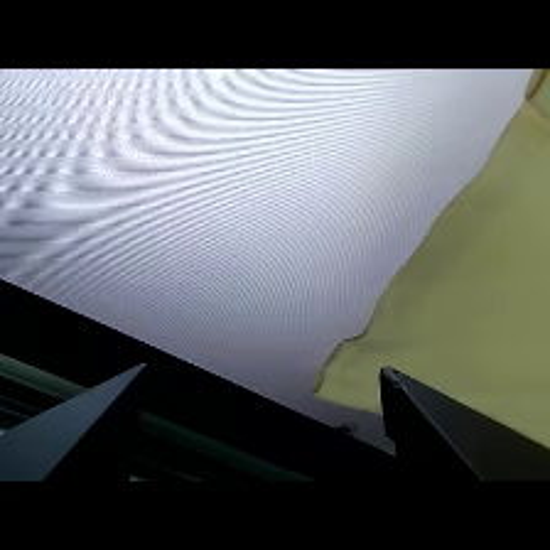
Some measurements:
[request] Estimate how far from the lens the spot at <72, 170> is. Use meters. No need to be exact. Use a full sentence.
[reply] Looking through the camera, the spot at <72, 170> is about 0.25 m away.
[request] How far is the spot at <335, 320> from where the picture was taken, in meters? No need to be exact. Tell me briefly.
[reply] The depth at the spot at <335, 320> is 0.30 m.
[request] What's the distance from my viewpoint to the spot at <526, 229>, in meters? No need to be exact. Use a full sentence.
[reply] The spot at <526, 229> lies at roughly 0.29 m from the camera.
[request] The spot at <389, 158> — depth, in meters? No need to be exact. Use a full sentence.
[reply] The camera sees the spot at <389, 158> at a depth of 0.27 m.
[request] What distance separates the spot at <190, 155> from the spot at <526, 229>, in meters? No need to be exact. Use a full sentence.
[reply] As the crow flies, the spot at <190, 155> to the spot at <526, 229> is 0.17 m.
[request] From where this photo was taken, how far away is the spot at <23, 254>, in meters? No need to be exact. Tell me briefly.
[reply] The depth of the spot at <23, 254> is 0.27 m.
